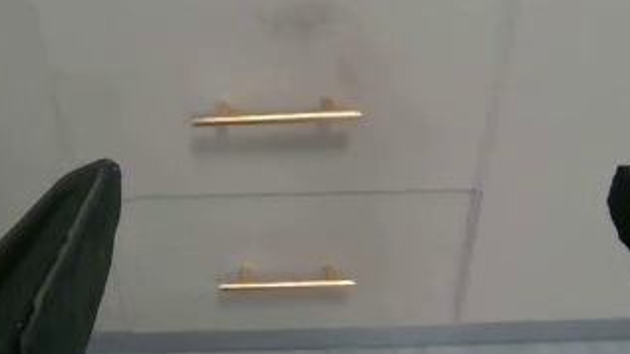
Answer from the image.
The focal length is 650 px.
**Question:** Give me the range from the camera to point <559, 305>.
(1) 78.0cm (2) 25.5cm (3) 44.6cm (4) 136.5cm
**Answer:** 1

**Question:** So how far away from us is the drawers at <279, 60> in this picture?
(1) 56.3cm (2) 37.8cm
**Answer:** 1

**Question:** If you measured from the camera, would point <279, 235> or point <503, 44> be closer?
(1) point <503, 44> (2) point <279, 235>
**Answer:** 1

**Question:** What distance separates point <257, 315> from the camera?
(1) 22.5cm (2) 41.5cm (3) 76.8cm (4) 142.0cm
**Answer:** 3

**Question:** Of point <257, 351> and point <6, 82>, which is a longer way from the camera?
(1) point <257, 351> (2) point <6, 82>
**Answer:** 1

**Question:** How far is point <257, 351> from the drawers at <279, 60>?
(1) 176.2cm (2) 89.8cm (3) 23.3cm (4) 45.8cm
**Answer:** 4

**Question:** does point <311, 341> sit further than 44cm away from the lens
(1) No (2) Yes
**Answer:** 2

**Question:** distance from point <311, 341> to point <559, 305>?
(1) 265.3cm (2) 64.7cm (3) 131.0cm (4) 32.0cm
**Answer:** 4

